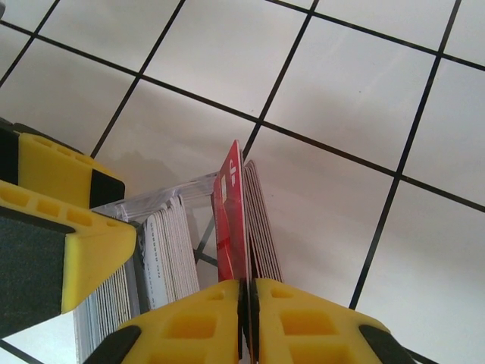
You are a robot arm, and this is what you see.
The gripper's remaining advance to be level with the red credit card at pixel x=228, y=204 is 3.5cm.
